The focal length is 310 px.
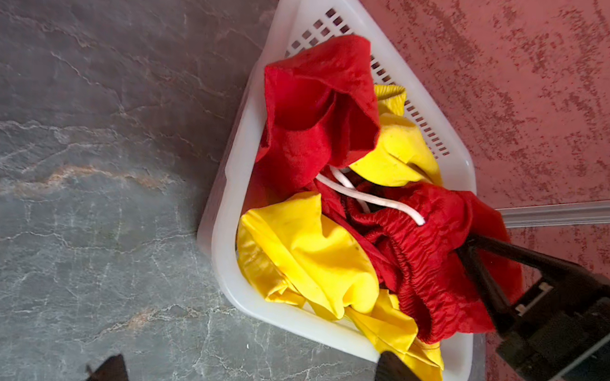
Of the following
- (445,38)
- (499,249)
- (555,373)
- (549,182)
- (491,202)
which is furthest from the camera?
(491,202)

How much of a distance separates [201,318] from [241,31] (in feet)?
0.90

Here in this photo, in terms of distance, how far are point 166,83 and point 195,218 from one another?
0.376ft

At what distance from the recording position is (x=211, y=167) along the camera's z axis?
282 millimetres

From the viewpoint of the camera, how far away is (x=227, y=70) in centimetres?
31.1

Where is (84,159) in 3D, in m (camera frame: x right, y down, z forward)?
(-0.160, -0.021, 0.203)

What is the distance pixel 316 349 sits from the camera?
354mm

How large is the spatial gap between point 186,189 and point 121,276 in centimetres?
8.4

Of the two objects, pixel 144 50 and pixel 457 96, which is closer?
pixel 144 50

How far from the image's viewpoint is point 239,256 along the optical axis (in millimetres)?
190

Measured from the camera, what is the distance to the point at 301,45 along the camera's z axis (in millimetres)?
320

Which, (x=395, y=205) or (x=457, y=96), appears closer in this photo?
(x=395, y=205)

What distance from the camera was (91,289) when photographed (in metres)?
0.20

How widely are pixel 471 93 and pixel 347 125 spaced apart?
380 mm

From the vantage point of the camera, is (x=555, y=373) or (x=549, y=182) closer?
(x=555, y=373)

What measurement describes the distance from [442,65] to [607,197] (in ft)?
1.59

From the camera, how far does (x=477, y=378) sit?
0.66 metres

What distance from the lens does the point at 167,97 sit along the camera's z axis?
258 mm

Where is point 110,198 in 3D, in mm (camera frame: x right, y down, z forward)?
(-146, 5, 213)

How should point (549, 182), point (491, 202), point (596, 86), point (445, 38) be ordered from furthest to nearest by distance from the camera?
point (491, 202)
point (549, 182)
point (596, 86)
point (445, 38)

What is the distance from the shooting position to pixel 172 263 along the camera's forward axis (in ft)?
0.80

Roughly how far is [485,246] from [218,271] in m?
0.22

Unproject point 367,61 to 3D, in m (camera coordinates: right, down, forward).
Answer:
(0.034, -0.071, 0.194)
